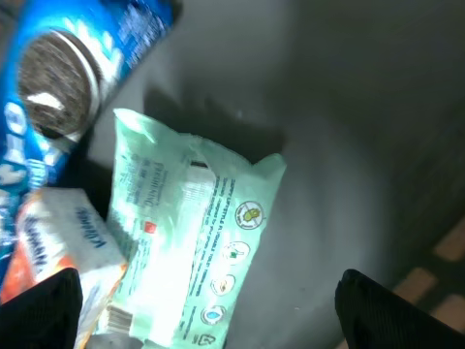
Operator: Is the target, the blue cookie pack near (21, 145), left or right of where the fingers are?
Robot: left
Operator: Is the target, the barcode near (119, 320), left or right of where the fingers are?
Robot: left
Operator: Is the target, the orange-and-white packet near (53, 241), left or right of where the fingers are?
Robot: left
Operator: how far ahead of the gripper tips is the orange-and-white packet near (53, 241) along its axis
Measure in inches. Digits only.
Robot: 1.2
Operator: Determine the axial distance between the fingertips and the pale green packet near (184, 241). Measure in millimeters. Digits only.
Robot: 40
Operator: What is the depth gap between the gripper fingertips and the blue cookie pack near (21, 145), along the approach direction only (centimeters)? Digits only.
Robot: 7.0
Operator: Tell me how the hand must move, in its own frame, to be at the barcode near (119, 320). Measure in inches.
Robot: 1.6 left; 2.2 down; 1.3 forward
